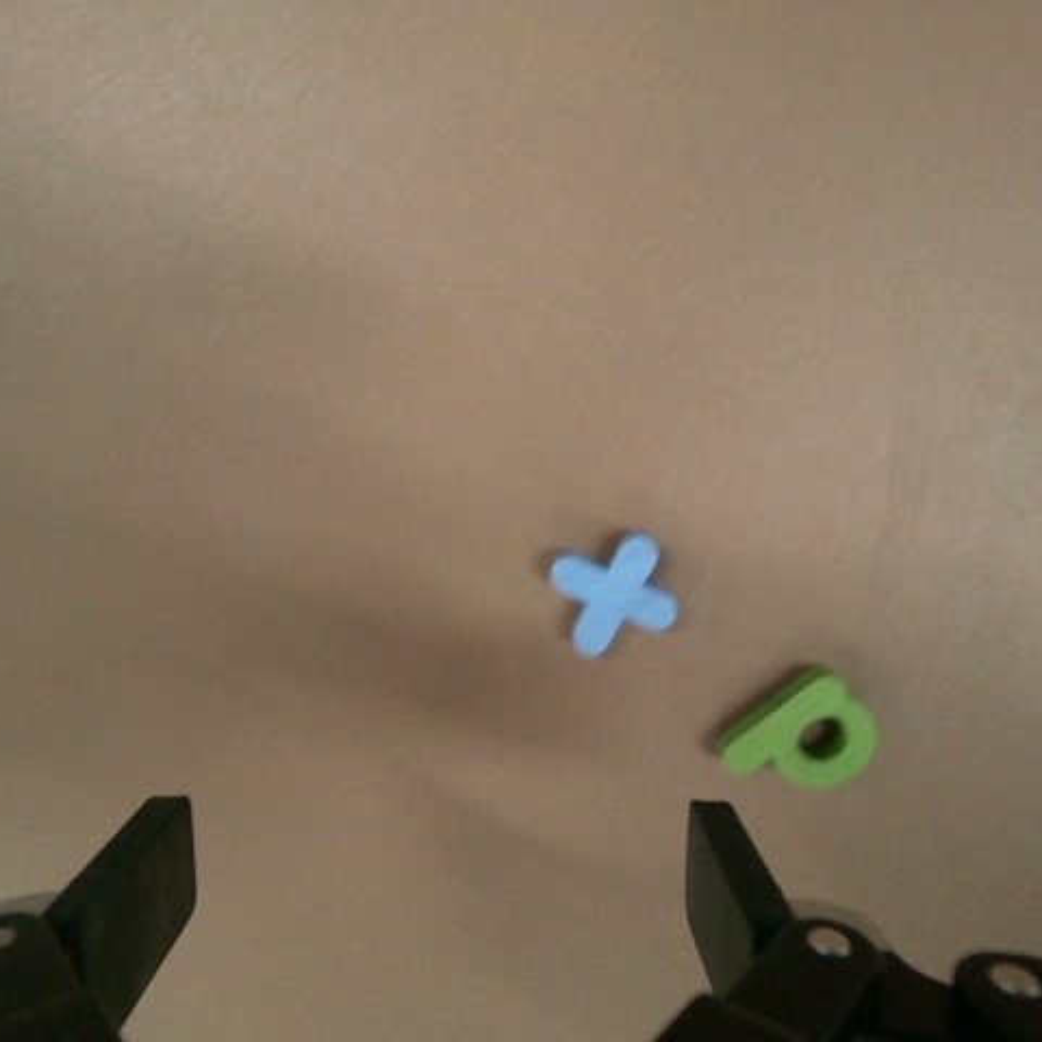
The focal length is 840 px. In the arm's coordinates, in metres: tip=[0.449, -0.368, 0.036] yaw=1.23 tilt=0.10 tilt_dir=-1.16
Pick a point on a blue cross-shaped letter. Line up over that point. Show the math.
Blue cross-shaped letter: at (615, 595)
Spot straight below the gripper: (464, 754)
Offset right in the image ≈ 0.036 m
Offset up in the image ≈ 0.041 m
Image right, in the arm's axes = (cos(yaw), sin(yaw)) = (cos(1.23), sin(1.23)) = (0.334, 0.942)
Image up, in the arm's axes = (-sin(yaw), cos(yaw)) = (-0.942, 0.334)
Move = offset right × image right + offset up × image up = 0.036 × (0.334, 0.942) + 0.041 × (-0.942, 0.334) = (-0.027, 0.048) m
Goal = tip + move = (0.449, -0.368) + (-0.027, 0.048) = (0.422, -0.320) m
Distance to move = √((-0.027)² + 0.048²) = 0.055 m
Lined up to begin with (within 0.02 m)? 0.055 ≥ 0.02, so no
